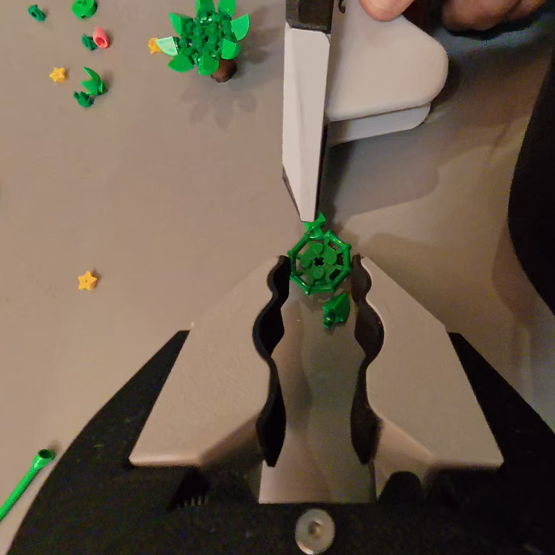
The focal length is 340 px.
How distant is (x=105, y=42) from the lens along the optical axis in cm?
23.4

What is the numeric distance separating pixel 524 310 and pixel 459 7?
0.428 ft

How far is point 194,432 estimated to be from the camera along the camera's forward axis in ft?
0.226

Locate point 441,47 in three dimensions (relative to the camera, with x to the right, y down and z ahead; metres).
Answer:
(0.060, -0.083, 0.122)

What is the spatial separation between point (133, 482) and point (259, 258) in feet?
0.379

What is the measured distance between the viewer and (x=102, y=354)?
0.175 metres

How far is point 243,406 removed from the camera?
73 mm

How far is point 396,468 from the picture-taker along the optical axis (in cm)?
6.4

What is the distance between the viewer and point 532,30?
159 mm

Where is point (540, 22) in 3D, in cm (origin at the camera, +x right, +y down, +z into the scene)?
(12.9, -12.4, 15.9)

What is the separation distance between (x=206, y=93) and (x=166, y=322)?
13.0 cm

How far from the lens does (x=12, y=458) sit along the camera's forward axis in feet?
0.566

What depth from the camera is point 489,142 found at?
0.150 meters

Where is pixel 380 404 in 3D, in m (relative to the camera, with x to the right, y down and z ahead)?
(0.023, 0.028, 0.070)

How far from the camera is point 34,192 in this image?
21.9cm
